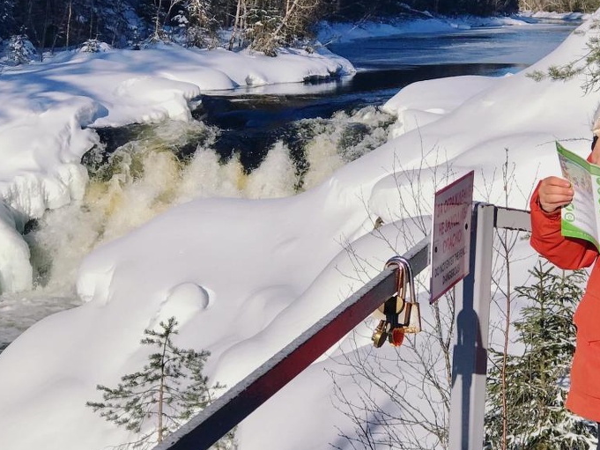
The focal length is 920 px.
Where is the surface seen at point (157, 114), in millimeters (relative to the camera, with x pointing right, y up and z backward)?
(-2759, 2175, -18470)

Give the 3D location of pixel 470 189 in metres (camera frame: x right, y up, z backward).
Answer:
(0.38, 0.08, -2.02)

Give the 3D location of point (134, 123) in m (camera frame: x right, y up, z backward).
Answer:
(-3.12, 1.95, -18.04)

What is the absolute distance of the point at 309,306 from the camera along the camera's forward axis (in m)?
9.14

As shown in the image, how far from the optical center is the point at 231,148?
16.3 metres

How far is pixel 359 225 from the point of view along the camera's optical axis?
457 inches

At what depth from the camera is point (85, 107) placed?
58.0 ft

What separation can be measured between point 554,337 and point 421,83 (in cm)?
1251

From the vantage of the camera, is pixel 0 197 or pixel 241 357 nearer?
pixel 241 357

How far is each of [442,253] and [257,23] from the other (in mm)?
28109

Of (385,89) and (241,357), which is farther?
(385,89)

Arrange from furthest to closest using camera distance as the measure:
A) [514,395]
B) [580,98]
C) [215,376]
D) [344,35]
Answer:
[344,35] → [580,98] → [215,376] → [514,395]

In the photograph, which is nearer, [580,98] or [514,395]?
[514,395]

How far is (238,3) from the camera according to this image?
1265 inches

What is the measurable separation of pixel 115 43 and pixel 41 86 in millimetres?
9882

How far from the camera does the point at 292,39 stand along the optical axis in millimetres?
30962

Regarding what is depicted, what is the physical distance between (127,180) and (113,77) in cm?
450

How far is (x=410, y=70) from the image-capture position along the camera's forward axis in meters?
27.0

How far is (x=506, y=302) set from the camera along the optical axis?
23.6 ft

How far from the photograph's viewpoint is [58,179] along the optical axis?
52.5ft

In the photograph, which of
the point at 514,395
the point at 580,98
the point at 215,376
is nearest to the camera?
the point at 514,395

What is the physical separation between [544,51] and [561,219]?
32154 mm

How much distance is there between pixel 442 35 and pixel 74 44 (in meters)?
22.5
